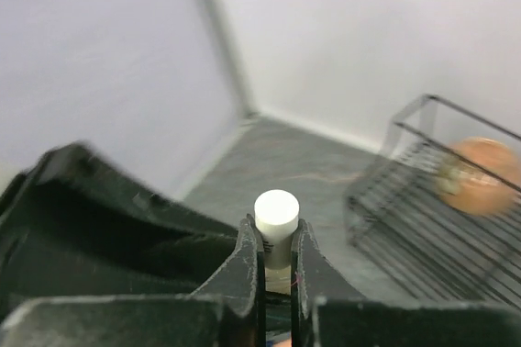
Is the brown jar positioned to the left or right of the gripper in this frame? Right.
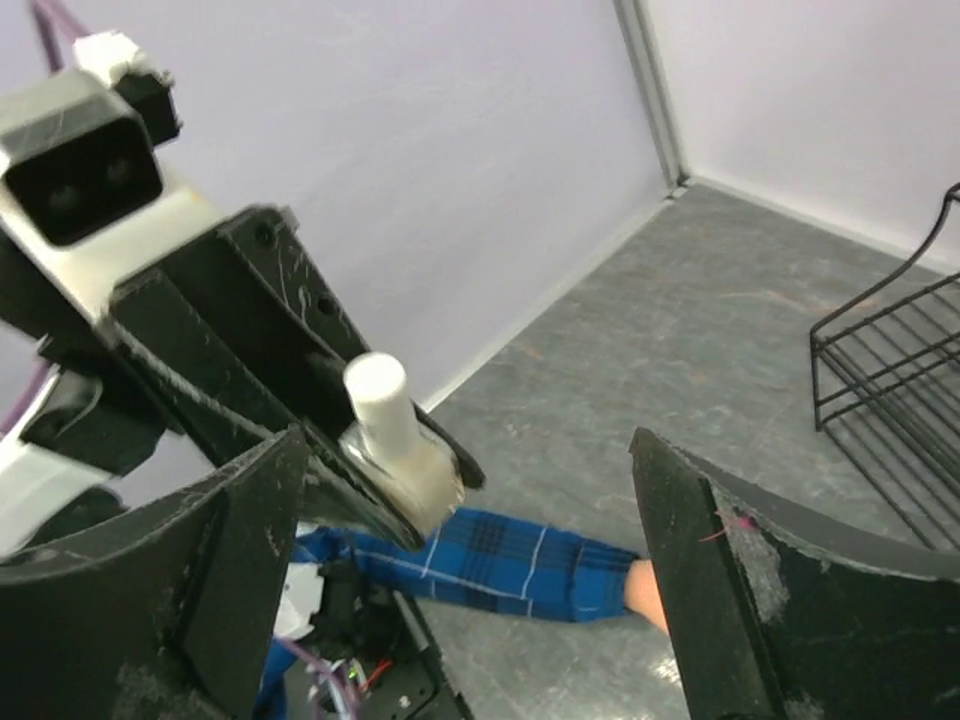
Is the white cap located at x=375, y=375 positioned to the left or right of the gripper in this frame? Left.
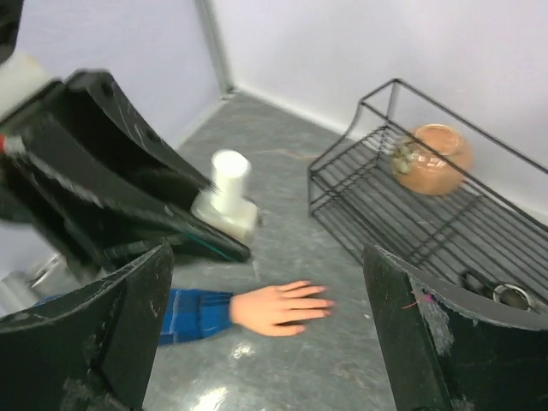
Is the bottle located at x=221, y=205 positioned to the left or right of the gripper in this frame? Left.
